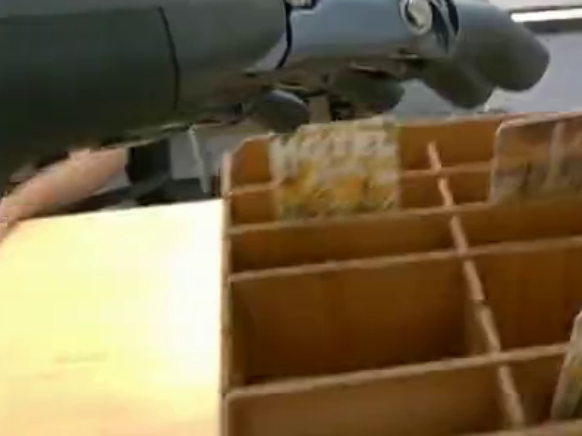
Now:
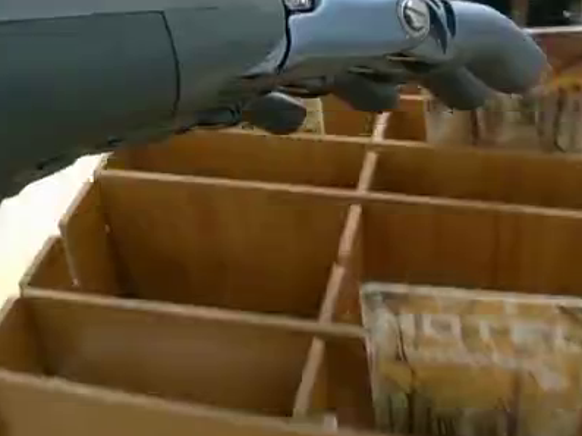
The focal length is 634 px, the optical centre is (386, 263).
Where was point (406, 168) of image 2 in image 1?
[481, 225]
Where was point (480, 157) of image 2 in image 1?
[538, 207]
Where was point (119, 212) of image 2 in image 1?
[249, 310]
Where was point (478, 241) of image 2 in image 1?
[556, 270]
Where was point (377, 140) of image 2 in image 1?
[451, 206]
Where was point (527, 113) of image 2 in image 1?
[563, 170]
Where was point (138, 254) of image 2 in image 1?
[266, 344]
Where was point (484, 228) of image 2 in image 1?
[561, 259]
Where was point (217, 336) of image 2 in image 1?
[415, 388]
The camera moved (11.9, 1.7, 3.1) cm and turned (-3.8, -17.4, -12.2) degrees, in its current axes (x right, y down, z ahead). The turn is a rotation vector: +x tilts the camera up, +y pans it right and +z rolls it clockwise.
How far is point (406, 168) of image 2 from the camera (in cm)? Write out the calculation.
In image 1: (481, 225)
Lens distortion: small
Without the rotation = (481, 225) rotated by (3.8, 17.4, 12.2) degrees = (705, 222)
Disparity in x = 705 - 406 = 299 px
Pixels from centre = 705 - 386 = 319 px
Depth = (focal length * move right - pixels from centre * move ahead) / disparity = (634 * 11.9 - 319 * 3.1) / 299 = (7544.6 - 988.9) / 299 = 6555.7 / 299 = 21.9 cm
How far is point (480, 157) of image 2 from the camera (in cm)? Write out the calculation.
In image 1: (538, 207)
Lens distortion: small
Without the rotation = (538, 207) rotated by (3.8, 17.4, 12.2) degrees = (781, 215)
Disparity in x = 781 - 480 = 301 px
Pixels from centre = 781 - 386 = 395 px
Depth = (focal length * move right - pixels from centre * move ahead) / disparity = (634 * 11.9 - 395 * 3.1) / 301 = (7544.6 - 1224.5) / 301 = 6320.1 / 301 = 21.0 cm
